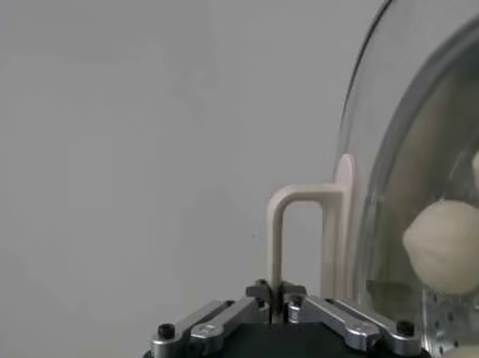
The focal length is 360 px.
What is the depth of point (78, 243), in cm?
57.0
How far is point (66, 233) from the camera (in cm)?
56.8
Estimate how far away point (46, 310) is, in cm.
58.7
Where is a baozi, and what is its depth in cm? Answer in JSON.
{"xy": [445, 237], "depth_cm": 27.7}
